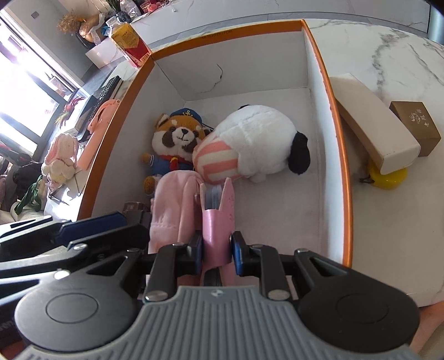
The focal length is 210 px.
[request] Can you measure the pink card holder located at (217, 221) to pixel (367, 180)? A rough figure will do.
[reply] approx. 175 mm
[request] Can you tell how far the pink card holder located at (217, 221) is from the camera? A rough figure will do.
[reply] approx. 129 mm
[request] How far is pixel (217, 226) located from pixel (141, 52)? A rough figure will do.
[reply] approx. 563 mm
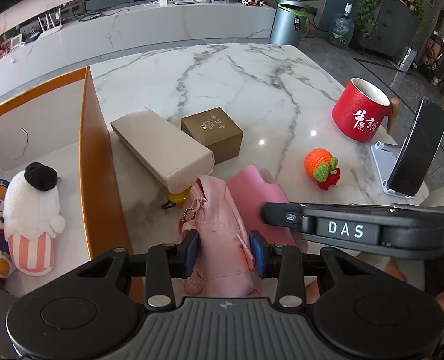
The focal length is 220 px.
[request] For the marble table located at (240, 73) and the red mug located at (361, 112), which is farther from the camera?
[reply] the marble table
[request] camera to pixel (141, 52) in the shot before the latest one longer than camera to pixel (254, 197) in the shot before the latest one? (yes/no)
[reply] yes
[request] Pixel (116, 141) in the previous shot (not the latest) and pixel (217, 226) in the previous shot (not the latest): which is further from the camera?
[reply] pixel (116, 141) in the previous shot (not the latest)
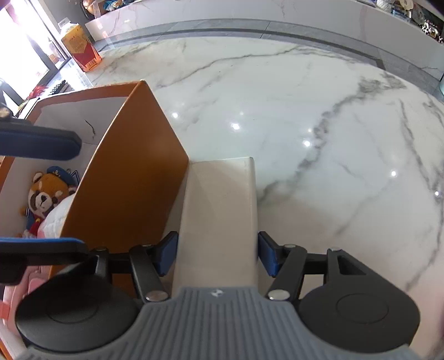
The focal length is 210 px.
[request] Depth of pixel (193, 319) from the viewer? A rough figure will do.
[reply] approx. 47 mm
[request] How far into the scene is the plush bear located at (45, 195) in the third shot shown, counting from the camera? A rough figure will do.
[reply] approx. 194 mm
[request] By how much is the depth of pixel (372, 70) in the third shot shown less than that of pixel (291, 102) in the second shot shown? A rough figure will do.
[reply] 141 mm
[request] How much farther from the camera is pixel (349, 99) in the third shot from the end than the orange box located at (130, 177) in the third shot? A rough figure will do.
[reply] 52 mm
